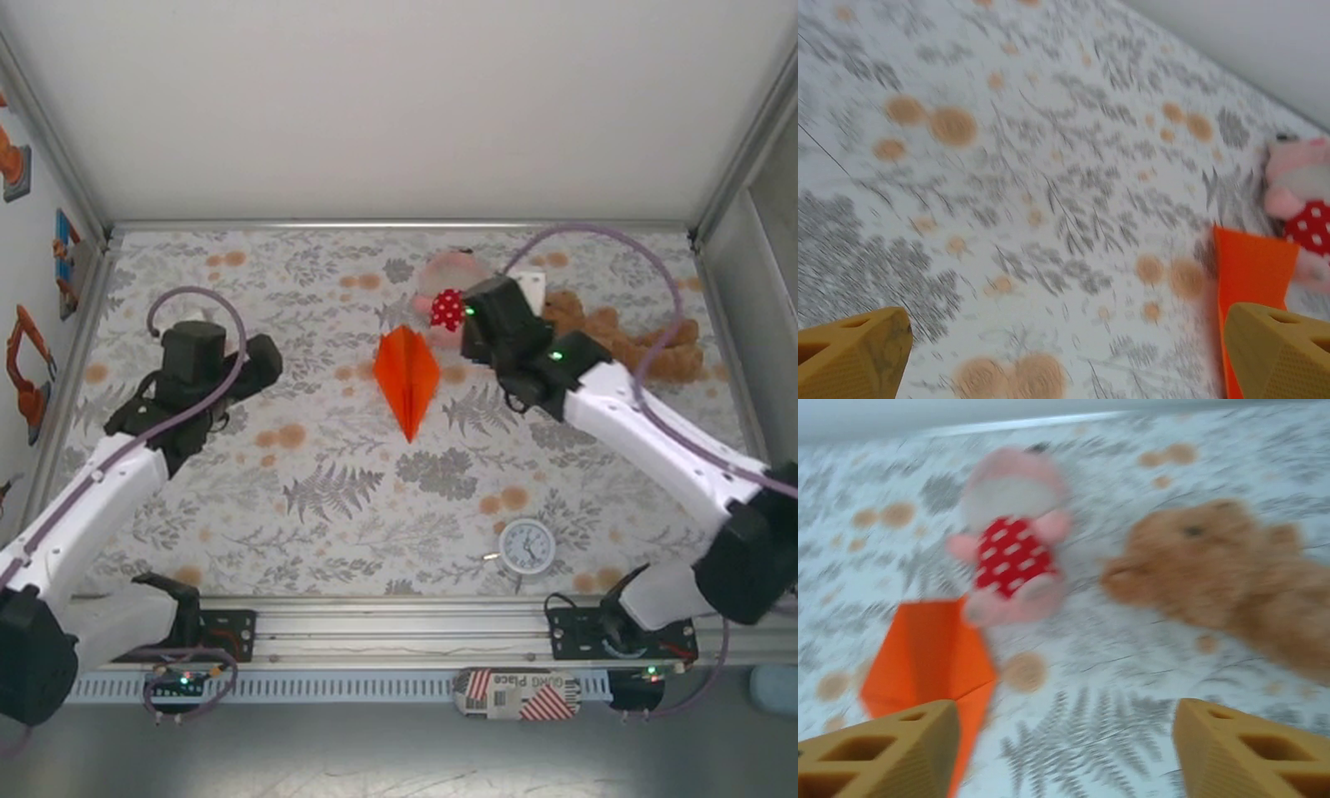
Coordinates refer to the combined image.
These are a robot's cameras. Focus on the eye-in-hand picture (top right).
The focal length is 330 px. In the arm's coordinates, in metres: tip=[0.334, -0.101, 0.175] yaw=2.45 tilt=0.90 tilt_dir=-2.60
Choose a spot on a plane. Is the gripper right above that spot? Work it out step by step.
Plane: pixel (1251, 275)
Where the gripper would land: (979, 330)
Gap right in the image ~ 0.235 m
Gap up in the image ~ 0.044 m
Image right, in the arm's axes = (cos(yaw), sin(yaw)) = (cos(2.45), sin(2.45)) = (-0.770, 0.638)
Image up, in the arm's axes = (-sin(yaw), cos(yaw)) = (-0.638, -0.770)
Move = gap right * image right + gap up * image up = 0.235 * (-0.770, 0.638) + 0.044 * (-0.638, -0.770) = (-0.209, 0.116) m
Goal = tip + move = (0.334, -0.101) + (-0.209, 0.116) = (0.125, 0.015) m
Length of the move = sqrt((-0.209)**2 + 0.116**2) = 0.239 m
Lined up (within 0.02 m)? 0.239 >= 0.02, so no
